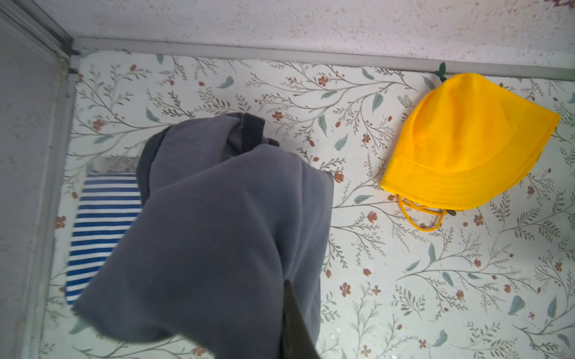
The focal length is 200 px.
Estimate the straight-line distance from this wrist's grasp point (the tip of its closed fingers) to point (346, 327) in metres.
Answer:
0.250

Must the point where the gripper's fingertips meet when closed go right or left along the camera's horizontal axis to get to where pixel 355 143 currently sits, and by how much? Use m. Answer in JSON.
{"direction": "right", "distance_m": 0.128}

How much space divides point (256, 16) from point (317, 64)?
109 millimetres

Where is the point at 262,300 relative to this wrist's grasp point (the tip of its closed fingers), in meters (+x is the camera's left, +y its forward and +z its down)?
(0.003, -0.025, -0.011)

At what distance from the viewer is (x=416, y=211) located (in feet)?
0.977

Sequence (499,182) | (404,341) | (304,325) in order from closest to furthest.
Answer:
(304,325) < (404,341) < (499,182)

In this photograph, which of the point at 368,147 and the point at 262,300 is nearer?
the point at 262,300

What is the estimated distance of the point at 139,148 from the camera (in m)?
0.286

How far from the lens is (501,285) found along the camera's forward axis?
29.3 centimetres

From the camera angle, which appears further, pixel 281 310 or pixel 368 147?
pixel 368 147

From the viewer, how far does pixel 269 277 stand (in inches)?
2.94

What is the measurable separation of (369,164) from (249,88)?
0.211 metres

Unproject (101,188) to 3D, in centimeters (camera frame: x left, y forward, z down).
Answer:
(21.7, 25.6, 1.2)

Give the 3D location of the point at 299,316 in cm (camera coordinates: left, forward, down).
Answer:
(-0.9, 6.9, 4.5)

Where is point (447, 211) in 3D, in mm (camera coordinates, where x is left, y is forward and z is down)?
(-261, 298, 46)

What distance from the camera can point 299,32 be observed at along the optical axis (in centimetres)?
30.5

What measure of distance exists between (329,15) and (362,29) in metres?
0.060

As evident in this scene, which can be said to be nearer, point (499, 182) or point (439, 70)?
point (499, 182)

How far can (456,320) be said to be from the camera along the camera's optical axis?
283mm

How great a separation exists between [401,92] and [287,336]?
0.369m

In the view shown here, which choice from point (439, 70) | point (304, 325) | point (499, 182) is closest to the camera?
point (304, 325)

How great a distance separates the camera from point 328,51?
0.335m

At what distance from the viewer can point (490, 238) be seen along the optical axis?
0.301m

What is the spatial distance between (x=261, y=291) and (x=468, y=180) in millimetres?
372

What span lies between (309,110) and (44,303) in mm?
432

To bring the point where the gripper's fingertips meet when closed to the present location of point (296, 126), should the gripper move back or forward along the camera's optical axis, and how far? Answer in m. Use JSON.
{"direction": "forward", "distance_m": 0.209}

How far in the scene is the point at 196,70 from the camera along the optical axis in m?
0.304
